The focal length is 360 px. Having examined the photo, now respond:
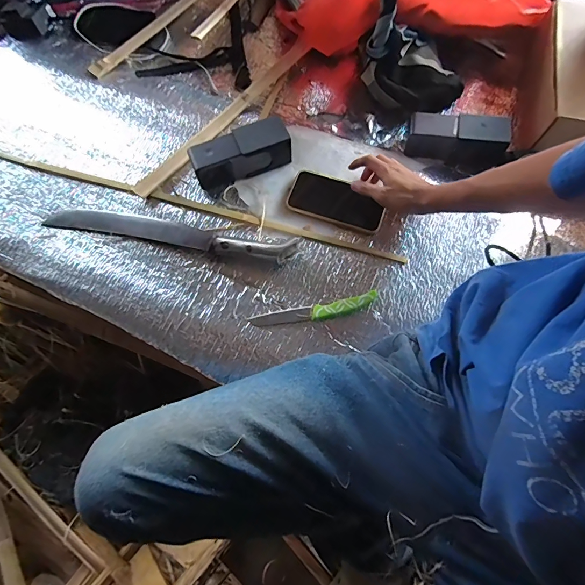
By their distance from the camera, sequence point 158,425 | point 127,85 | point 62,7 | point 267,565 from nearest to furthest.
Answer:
point 158,425 → point 267,565 → point 127,85 → point 62,7

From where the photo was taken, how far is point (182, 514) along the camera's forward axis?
34.9cm

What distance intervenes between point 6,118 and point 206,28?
0.402 metres

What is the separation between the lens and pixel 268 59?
0.723 m

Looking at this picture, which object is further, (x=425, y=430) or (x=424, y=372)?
(x=424, y=372)

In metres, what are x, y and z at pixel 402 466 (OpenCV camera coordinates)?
(0.101, 0.161, 0.333)

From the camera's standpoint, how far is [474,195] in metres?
0.436

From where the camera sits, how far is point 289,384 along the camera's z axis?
0.385 m

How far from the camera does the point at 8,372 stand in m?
0.906

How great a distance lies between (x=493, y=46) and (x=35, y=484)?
1.135 metres

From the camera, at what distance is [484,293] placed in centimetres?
35.8

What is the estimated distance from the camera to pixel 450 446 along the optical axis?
12.49 inches

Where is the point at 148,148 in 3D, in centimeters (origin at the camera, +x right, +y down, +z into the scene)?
(-24.5, -24.6, 61.7)

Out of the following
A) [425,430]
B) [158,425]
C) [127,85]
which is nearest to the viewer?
[425,430]

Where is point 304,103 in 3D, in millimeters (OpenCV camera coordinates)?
(23, -354, 678)

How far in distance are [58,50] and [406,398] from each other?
35.46 inches

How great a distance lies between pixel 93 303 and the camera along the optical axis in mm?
531

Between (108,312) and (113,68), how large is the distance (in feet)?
1.612

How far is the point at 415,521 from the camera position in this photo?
1.084ft

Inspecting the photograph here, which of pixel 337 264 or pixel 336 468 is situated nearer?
pixel 336 468

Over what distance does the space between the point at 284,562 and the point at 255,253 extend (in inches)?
18.09

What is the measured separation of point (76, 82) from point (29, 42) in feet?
0.603

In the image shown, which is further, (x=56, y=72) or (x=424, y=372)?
(x=56, y=72)
